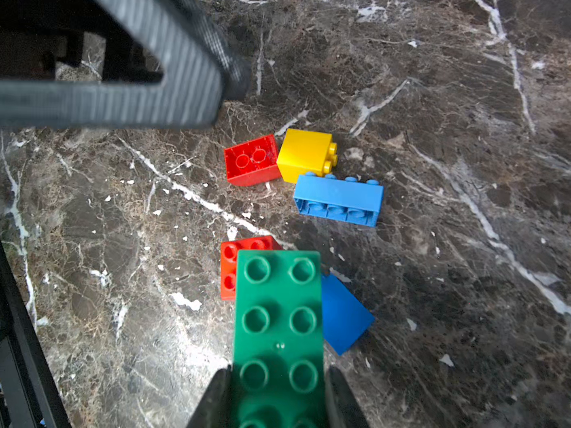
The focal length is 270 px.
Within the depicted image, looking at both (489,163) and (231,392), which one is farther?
(489,163)

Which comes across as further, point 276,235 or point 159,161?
point 159,161

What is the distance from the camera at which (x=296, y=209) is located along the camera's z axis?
24.2 cm

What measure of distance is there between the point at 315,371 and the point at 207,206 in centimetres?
20.3

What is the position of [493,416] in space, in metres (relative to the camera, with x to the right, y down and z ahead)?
(0.128, 0.117, 0.169)

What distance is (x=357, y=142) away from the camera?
25.3 centimetres

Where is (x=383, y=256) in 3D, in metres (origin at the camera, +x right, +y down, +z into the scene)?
(0.075, 0.031, 0.214)

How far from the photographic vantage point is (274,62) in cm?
30.7

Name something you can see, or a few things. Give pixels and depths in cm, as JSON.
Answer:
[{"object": "long dark green brick", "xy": [277, 321], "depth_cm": 9.2}]

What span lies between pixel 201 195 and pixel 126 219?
8.7 centimetres

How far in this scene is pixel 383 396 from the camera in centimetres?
18.3

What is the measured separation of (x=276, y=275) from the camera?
9.7cm

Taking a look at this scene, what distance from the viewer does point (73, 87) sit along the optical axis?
64 mm

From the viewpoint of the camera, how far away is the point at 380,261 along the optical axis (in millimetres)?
214

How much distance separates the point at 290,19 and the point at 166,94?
315 millimetres

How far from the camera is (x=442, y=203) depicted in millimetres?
219

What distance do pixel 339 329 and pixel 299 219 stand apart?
9.5 centimetres

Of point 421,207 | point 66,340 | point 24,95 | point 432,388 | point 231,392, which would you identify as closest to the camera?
point 24,95
